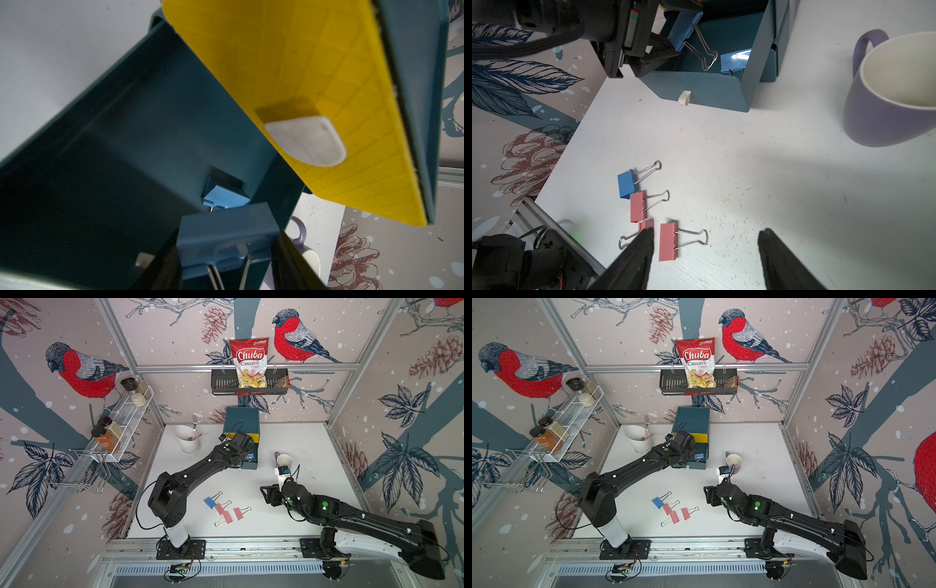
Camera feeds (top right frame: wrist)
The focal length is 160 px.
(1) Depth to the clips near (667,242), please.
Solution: Approximately 267mm
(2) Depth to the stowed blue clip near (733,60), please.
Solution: Approximately 253mm
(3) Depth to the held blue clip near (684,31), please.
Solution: Approximately 207mm
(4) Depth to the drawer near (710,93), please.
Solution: Approximately 223mm
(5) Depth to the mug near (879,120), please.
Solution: Approximately 166mm
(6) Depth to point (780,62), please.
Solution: Approximately 301mm
